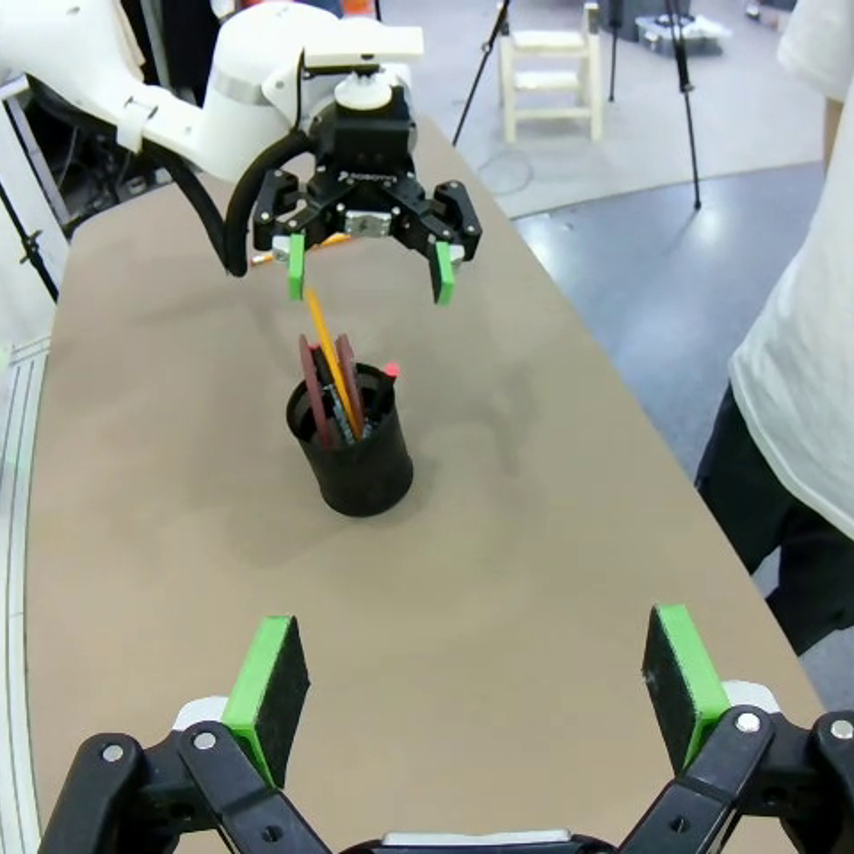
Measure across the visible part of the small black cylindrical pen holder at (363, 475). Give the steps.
Physical size ~ 7.2 cm
Edge pixels: (309, 458), (400, 428)
Apparent size = sqrt((400 - 309)**2 + (458 - 428)**2) = 96 px
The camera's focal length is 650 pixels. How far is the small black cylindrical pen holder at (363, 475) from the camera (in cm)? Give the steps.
Depth = focal length * physical size / apparent size = 650 * 7.2 / 96 = 48.8 cm
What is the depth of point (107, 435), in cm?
60.3
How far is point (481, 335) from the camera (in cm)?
64.0
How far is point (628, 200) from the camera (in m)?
2.380
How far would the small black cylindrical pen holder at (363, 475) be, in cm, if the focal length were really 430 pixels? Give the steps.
Depth = focal length * physical size / apparent size = 430 * 7.2 / 96 = 32.2 cm
